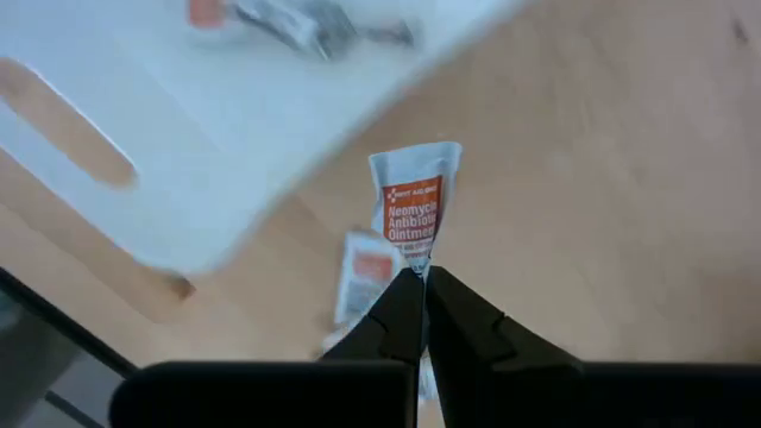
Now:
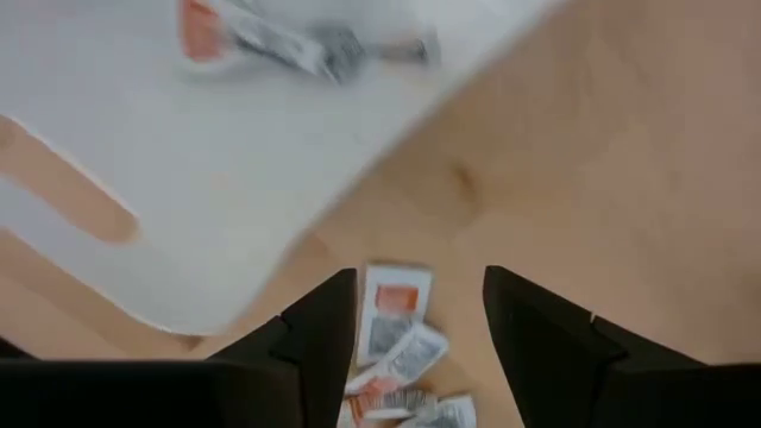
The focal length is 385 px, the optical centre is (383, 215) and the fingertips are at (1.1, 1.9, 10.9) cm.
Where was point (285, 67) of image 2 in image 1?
[280, 39]
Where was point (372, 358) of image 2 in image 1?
[346, 317]
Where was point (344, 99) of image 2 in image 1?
[330, 73]
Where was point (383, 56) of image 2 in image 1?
[372, 38]
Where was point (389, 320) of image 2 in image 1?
[364, 285]
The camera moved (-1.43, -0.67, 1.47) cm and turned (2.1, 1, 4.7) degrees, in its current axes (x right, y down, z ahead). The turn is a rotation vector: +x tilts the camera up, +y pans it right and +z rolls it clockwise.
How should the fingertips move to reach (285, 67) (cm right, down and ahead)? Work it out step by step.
Same point in image 1: (280, 39)
Lens distortion: small
Corrected for the turn = (280, 39) rotated by (-2.1, -1, -4.7) degrees = (261, 64)
Disparity in x = 261 - 285 = -24 px
Pixels from centre = 261 - 383 = -122 px
Depth = (focal length · move right - pixels from centre · move ahead) / disparity = (385 · (-1.43) - (-122) · 1.47) / (-24) = (-550.55 - (-179.34)) / (-24) = -371.21 / (-24) = 15.5 cm
Right of the camera = (x - centre x) · depth / focal length = (285 - 383) · 15.5 / 385 = -3.9 cm
Down from the camera = (y - centre y) · depth / focal length = (67 - 215) · 15.5 / 385 = -6.0 cm
From the fingertips = (right, down, depth) - fingertips = (-3.9, -6.0, 15.5) - (1.1, 1.9, 10.9) = (-5.0, -7.9, 4.6) cm
Between the fingers? no
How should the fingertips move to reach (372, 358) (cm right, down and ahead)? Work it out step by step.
Same point in image 1: (346, 317)
Lens distortion: small
Corrected for the turn = (346, 317) rotated by (-2.1, -1, -4.7) degrees = (348, 335)
Disparity in x = 348 - 372 = -24 px
Pixels from centre = 348 - 383 = -35 px
Depth = (focal length · move right - pixels from centre · move ahead) / disparity = (385 · (-1.43) - (-35) · 1.47) / (-24) = (-550.55 - (-51.45)) / (-24) = -499.1 / (-24) = 20.8 cm
Right of the camera = (x - centre x) · depth / focal length = (372 - 383) · 20.8 / 385 = -0.6 cm
Down from the camera = (y - centre y) · depth / focal length = (358 - 215) · 20.8 / 385 = 7.7 cm
From the fingertips = (right, down, depth) - fingertips = (-0.6, 7.7, 20.8) - (1.1, 1.9, 10.9) = (-1.7, 5.8, 9.9) cm
Between the fingers? no
